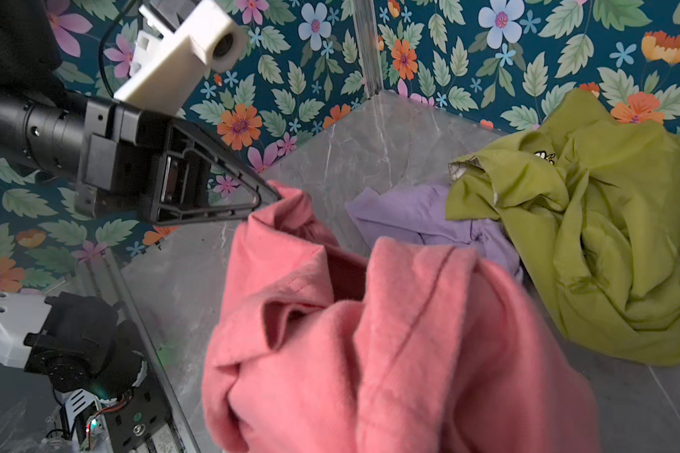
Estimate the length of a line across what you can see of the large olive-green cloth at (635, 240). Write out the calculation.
True size ~ 26.0 cm
Opposite edges: (611, 355), (661, 125)
Size in pixels = sqrt((661 - 611)**2 + (355 - 125)**2) = 235 px
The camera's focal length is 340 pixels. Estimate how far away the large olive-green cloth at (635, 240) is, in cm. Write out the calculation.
Depth = focal length * true size / size in pixels = 340 * 26.0 / 235 = 37.6 cm
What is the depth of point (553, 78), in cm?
57.0
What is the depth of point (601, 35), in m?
0.49
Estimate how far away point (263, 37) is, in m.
0.72
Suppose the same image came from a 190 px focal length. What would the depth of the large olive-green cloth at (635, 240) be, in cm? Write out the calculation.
Depth = focal length * true size / size in pixels = 190 * 26.0 / 235 = 21.0 cm
